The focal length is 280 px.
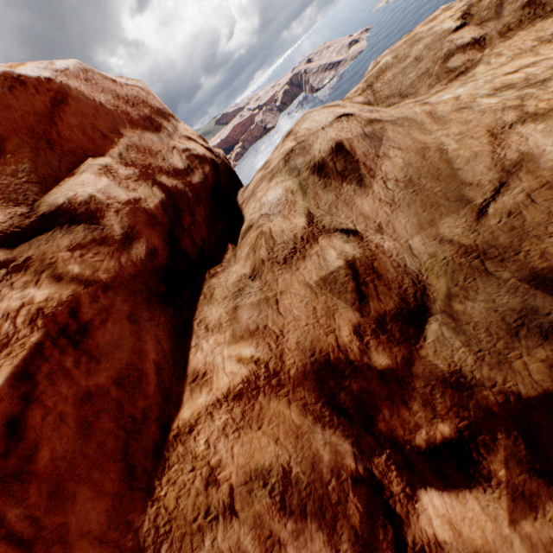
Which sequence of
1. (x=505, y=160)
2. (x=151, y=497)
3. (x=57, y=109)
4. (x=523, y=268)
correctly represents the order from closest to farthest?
(x=151, y=497) < (x=523, y=268) < (x=505, y=160) < (x=57, y=109)

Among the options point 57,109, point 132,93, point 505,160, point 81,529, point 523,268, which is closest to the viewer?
point 81,529

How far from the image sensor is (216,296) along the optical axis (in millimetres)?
3377

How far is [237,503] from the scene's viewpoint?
2137mm

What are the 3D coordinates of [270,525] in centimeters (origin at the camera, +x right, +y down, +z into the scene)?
(-5, 193, 214)

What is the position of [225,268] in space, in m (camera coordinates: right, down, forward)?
(-0.72, -0.12, 3.89)

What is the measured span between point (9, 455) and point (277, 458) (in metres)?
1.97

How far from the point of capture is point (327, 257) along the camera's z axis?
140 inches

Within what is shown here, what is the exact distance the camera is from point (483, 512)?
2449 millimetres

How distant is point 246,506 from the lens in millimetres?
2146

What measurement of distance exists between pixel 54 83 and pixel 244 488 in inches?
205

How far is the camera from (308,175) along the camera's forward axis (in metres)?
4.58

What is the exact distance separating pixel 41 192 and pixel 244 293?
2.65m

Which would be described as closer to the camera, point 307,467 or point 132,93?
point 307,467

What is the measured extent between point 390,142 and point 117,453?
514 centimetres

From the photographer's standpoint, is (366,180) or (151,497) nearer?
(151,497)

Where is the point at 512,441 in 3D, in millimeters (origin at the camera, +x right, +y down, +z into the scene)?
(2182, 1520, 2553)

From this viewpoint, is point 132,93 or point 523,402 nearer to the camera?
point 523,402

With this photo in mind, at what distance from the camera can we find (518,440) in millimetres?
2559

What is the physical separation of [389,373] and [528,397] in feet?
3.84

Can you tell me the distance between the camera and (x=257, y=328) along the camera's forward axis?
3064 millimetres

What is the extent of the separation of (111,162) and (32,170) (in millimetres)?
837

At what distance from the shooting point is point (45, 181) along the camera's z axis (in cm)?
328
